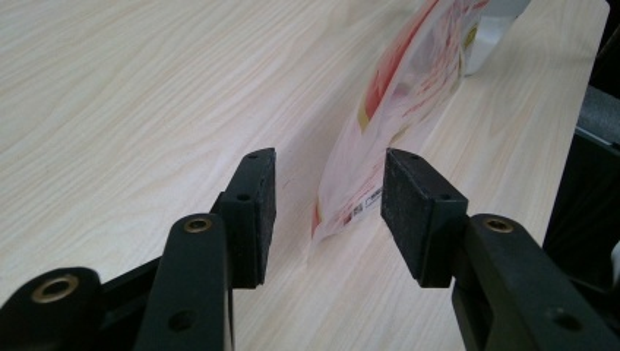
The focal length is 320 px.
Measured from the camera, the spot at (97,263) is 7.5 inches away.
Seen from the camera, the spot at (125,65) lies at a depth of 10.6 inches.
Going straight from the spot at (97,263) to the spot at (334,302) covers 5.7 inches.
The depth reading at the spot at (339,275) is 8.0 inches.
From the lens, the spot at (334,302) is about 7.7 inches away.
